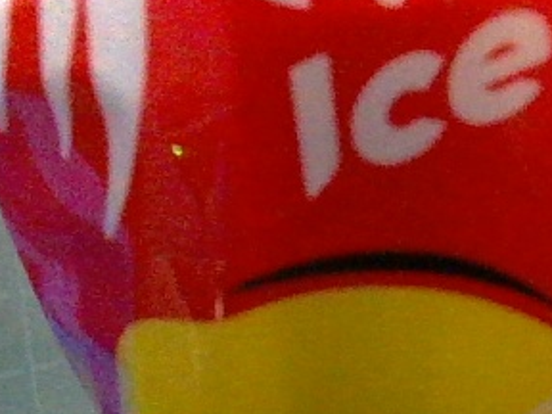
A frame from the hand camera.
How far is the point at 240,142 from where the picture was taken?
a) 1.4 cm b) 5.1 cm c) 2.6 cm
b
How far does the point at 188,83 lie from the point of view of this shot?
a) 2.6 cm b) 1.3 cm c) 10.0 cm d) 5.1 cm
d
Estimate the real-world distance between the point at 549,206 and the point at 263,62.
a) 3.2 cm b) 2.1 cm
b
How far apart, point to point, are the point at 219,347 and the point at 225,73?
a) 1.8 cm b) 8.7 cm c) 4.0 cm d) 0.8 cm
a
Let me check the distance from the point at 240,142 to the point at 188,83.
0.5 cm.
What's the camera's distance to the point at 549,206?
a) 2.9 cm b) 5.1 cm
b
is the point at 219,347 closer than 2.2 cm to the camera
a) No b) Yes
a
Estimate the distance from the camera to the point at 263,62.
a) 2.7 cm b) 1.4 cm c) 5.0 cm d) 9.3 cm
c
